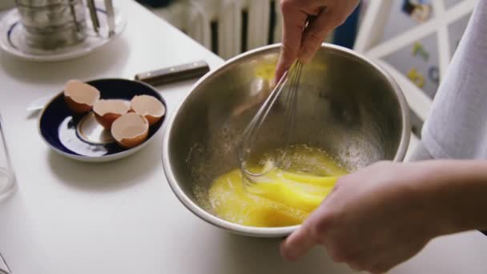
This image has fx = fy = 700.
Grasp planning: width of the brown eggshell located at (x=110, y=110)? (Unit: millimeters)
roughly 43 millimeters
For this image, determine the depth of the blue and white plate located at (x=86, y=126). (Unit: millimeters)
822 millimeters.
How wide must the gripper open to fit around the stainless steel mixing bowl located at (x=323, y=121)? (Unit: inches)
About 11.0 inches, judging by the image.
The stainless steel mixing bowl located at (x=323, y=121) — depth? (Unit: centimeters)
Somewhere near 82.4 centimeters.
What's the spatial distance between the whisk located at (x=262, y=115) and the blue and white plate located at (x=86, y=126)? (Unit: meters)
I'd say 0.207 meters.
